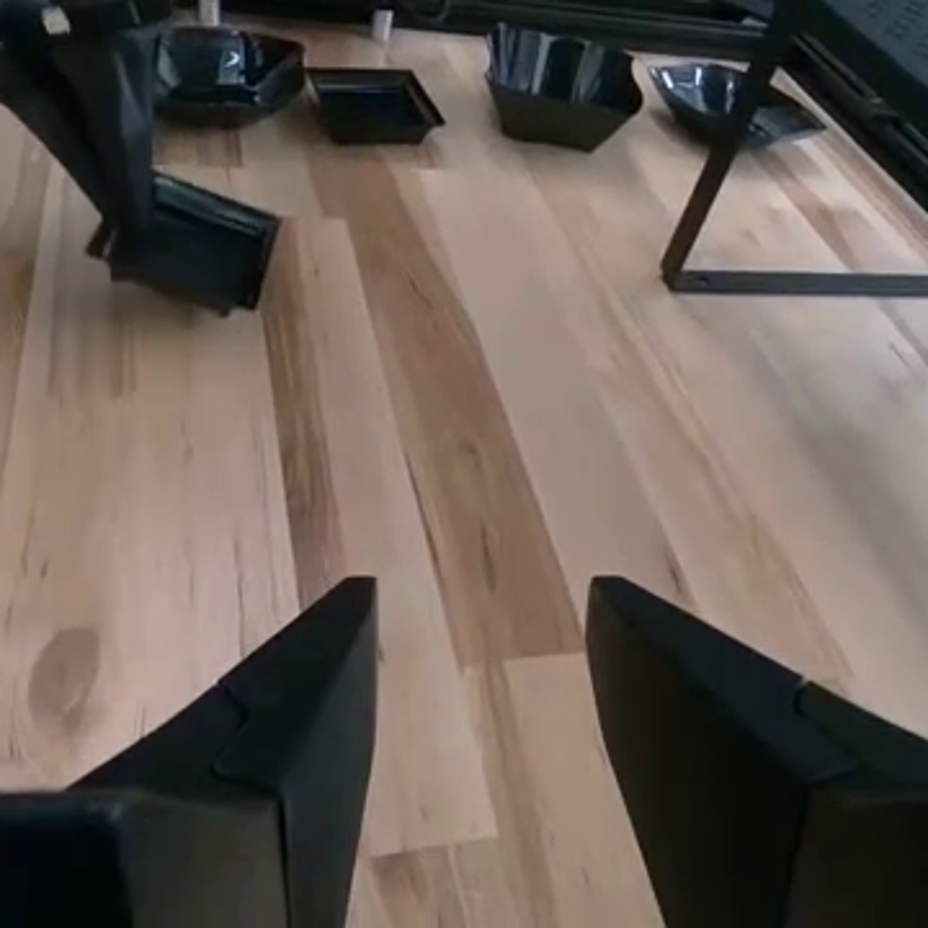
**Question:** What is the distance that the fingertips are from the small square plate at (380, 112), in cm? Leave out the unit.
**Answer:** 39

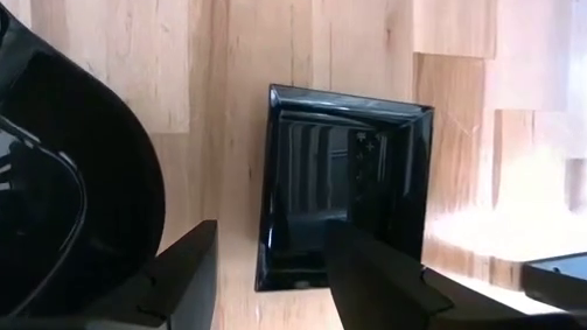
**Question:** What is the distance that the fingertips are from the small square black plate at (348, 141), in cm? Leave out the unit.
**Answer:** 4

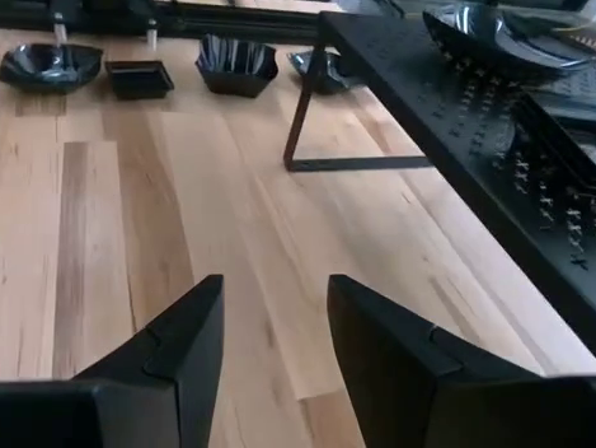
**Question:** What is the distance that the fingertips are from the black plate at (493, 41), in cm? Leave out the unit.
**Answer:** 24

